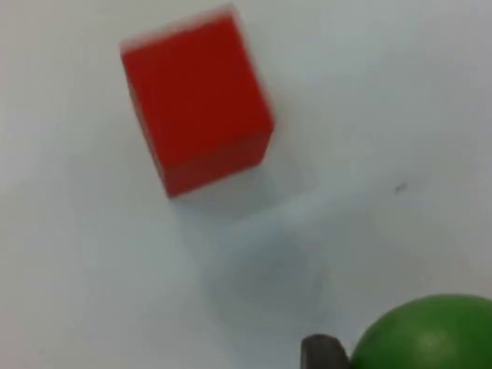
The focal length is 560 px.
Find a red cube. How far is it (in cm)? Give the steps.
Position in the image: (206, 119)
Endpoints: (141, 124), (257, 80)
Apparent size = √((257 - 141)² + (124 - 80)²) = 124 px
Real size ≈ 4.3 cm
Depth = focal length · real size / apparent size = 560 · 4.3 / 124 = 19.4 cm
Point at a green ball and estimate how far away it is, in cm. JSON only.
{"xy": [441, 364], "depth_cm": 9.8}
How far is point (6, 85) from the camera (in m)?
0.24
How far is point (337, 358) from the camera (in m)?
0.10
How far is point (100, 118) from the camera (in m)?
0.24
